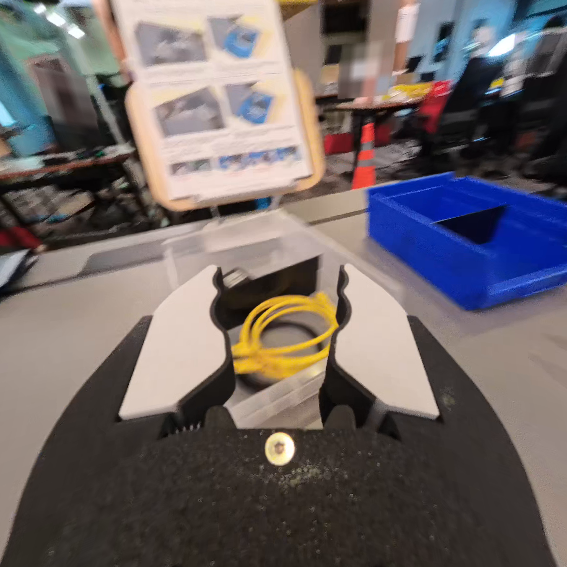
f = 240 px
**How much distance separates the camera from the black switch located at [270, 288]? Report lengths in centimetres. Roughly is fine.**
35

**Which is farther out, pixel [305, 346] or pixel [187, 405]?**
pixel [305, 346]

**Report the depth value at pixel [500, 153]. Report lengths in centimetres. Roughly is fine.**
289

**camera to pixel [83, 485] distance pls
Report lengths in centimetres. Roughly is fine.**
5

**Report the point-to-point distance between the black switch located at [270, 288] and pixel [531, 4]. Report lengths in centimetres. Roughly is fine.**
840

